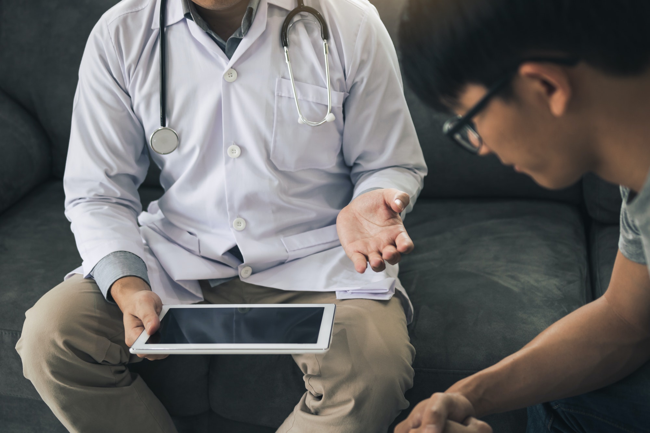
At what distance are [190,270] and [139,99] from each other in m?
0.38

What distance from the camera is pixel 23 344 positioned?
104cm

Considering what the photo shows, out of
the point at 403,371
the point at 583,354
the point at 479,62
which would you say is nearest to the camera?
the point at 479,62

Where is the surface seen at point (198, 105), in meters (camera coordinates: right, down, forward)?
(-0.27, -0.24, 1.16)

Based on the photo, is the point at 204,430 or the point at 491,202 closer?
the point at 204,430

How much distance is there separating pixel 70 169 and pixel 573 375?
108 centimetres

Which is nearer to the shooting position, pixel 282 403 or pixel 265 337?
pixel 265 337

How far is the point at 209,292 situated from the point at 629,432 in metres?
0.82

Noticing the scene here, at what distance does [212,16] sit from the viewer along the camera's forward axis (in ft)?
3.85

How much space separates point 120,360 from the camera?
1.08 metres

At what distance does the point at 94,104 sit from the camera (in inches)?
46.6

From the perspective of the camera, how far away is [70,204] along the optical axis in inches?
47.9

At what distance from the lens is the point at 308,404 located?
1.01 meters

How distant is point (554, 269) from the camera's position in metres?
1.29

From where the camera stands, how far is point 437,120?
5.25 feet

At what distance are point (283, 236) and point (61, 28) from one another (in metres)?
1.09

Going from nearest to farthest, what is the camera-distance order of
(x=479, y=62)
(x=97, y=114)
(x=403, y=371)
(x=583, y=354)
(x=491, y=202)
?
(x=479, y=62)
(x=583, y=354)
(x=403, y=371)
(x=97, y=114)
(x=491, y=202)

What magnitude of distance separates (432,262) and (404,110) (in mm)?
406

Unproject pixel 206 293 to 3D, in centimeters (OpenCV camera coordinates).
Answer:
(-26, 17, 120)

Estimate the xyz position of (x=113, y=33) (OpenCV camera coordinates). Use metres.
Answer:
(-0.45, -0.39, 1.15)

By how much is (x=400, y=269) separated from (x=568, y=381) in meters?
0.62

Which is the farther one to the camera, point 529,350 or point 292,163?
point 292,163

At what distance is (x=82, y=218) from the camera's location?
116 cm
